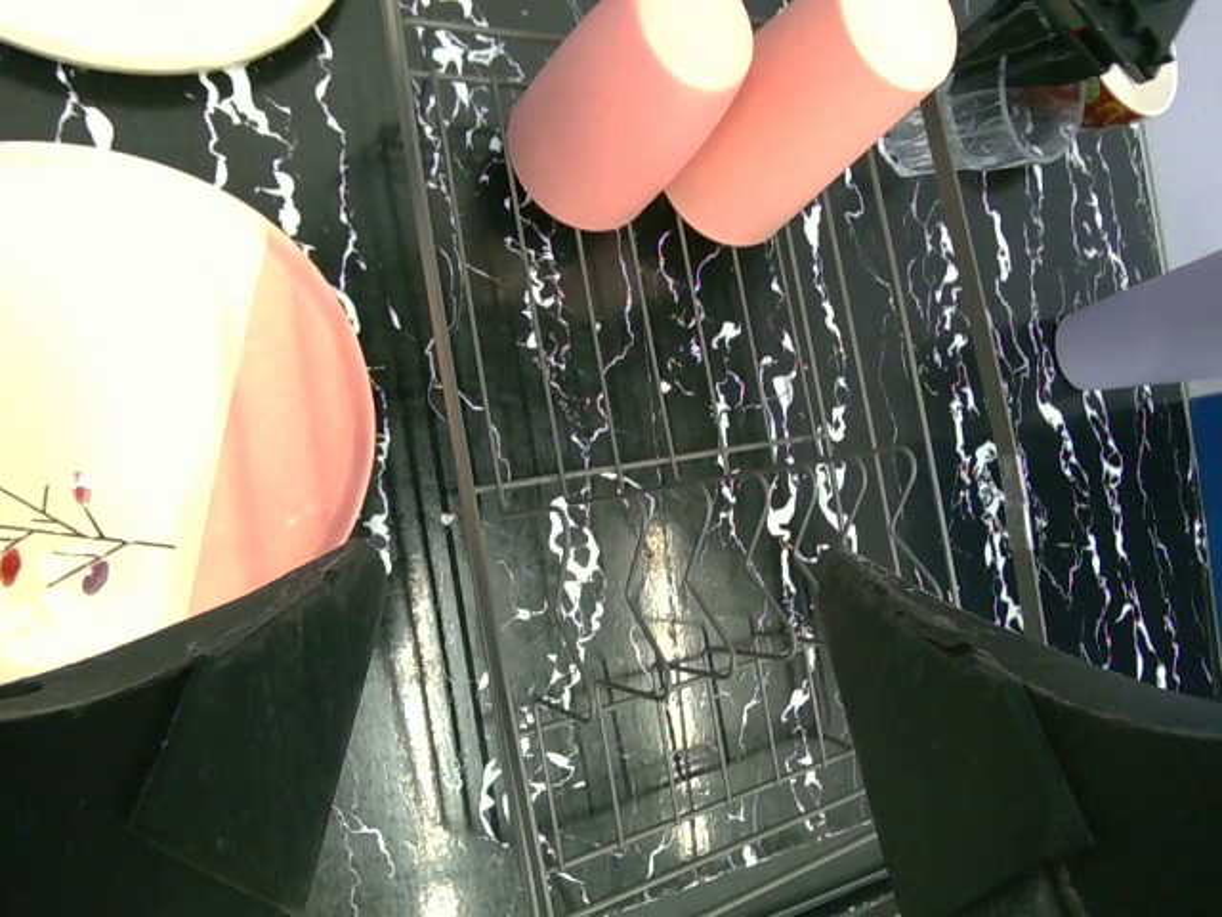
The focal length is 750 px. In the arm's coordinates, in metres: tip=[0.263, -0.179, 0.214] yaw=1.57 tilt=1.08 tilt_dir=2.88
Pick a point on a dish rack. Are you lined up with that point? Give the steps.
Dish rack: at (659, 467)
Going straight down, the gripper lands at: (407, 571)
Gap right in the image ≈ 0.128 m
Gap up in the image ≈ 0.056 m
Image right, in the arm's axes = (cos(yaw), sin(yaw)) = (cos(1.57), sin(1.57)) = (0.001, 1.000)
Image up, in the arm's axes = (-sin(yaw), cos(yaw)) = (-1.000, 0.001)
Move = gap right * image right + gap up * image up = 0.128 * (0.001, 1.000) + 0.056 * (-1.000, 0.001) = (-0.056, 0.128) m
Goal = tip + move = (0.263, -0.179) + (-0.056, 0.128) = (0.207, -0.051) m
Length of the move = sqrt((-0.056)^2 + 0.128^2) = 0.140 m
Lined up (within 0.02 m)? 0.140 >= 0.02, so no
